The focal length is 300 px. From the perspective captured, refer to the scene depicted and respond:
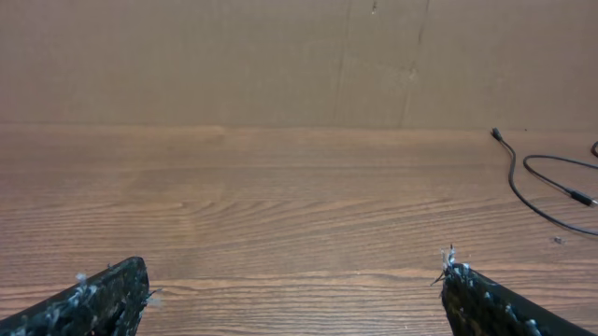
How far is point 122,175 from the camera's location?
0.435m

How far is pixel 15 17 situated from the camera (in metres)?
0.490

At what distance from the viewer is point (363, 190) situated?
439 millimetres

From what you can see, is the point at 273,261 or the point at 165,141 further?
the point at 165,141

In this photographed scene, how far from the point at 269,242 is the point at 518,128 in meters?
0.656

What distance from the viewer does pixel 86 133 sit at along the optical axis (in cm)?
54.7

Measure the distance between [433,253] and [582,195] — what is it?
294 millimetres

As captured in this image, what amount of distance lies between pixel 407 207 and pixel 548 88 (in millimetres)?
508

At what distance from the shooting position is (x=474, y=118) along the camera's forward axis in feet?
2.169

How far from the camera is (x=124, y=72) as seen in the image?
546 mm

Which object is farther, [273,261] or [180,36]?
[180,36]

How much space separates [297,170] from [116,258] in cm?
26.6

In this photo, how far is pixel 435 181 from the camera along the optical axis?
0.470 metres

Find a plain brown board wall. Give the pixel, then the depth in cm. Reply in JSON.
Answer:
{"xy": [279, 56], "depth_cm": 56.0}

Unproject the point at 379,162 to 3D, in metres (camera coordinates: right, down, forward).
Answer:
(0.135, -0.009, 0.514)

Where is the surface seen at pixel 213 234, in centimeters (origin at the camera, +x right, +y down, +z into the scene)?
(-9.8, 7.5, 34.4)

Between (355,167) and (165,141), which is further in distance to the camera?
(165,141)

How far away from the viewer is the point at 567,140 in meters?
0.647
